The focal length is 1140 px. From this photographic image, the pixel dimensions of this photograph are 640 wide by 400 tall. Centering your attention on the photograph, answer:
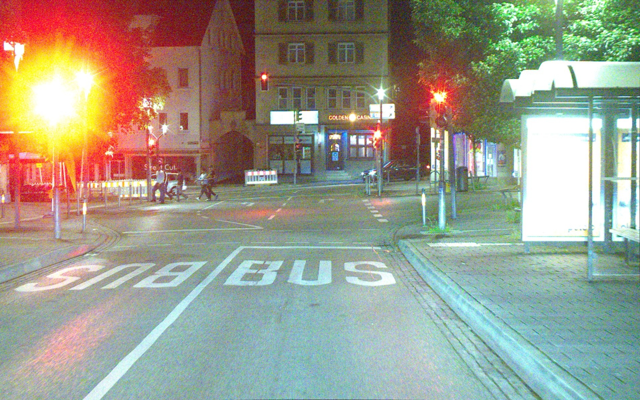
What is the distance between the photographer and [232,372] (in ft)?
28.0

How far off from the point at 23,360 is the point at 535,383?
13.3ft

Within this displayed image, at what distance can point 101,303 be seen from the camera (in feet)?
43.3

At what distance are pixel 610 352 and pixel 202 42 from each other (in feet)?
237

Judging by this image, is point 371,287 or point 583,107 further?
point 583,107

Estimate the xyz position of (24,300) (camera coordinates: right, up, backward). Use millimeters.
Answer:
(-3552, -1261, -13819)

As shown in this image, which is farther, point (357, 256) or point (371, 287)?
point (357, 256)

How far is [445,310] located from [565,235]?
6.14 m

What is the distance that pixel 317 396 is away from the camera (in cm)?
768

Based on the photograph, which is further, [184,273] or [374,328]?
[184,273]

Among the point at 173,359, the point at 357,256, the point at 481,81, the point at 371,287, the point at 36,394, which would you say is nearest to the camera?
the point at 36,394

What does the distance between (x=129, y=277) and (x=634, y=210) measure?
800 cm

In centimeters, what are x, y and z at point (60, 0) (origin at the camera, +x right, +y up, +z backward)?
(-1174, 886, -5214)

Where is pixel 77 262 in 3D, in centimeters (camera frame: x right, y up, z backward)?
(-411, -114, -1951)

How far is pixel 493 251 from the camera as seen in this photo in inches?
747

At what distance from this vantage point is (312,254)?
20.1 meters

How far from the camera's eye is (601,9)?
20.3 meters

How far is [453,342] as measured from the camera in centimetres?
1019

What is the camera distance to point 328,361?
29.4ft

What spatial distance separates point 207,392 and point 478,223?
20.5 meters

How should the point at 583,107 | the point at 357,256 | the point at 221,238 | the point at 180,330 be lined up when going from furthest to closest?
1. the point at 221,238
2. the point at 357,256
3. the point at 583,107
4. the point at 180,330

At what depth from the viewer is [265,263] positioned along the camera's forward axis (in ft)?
60.5

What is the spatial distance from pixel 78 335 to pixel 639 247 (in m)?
9.04
